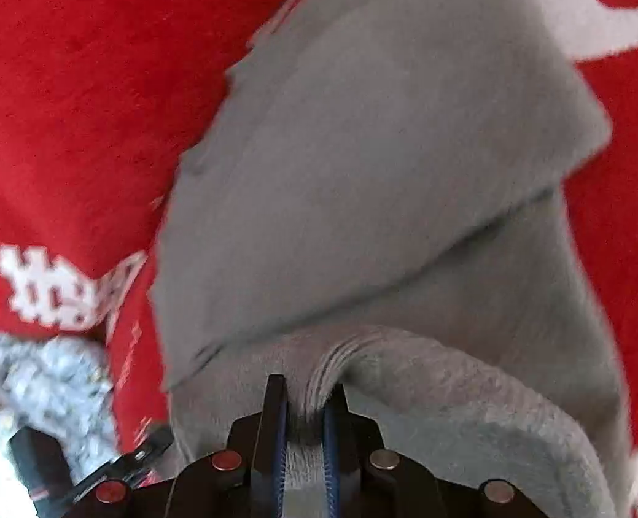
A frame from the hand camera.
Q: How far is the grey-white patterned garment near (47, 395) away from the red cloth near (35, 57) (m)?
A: 0.931 m
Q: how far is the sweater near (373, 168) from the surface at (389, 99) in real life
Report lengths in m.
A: 0.034 m
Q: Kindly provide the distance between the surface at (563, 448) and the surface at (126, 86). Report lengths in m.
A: 0.354 m
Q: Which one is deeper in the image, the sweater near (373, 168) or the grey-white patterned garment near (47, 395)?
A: The grey-white patterned garment
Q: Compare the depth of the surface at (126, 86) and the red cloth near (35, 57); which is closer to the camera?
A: The red cloth near (35, 57)
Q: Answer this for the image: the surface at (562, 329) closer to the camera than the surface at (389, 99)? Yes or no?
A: Yes
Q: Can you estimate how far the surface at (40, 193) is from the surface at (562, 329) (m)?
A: 0.474 m
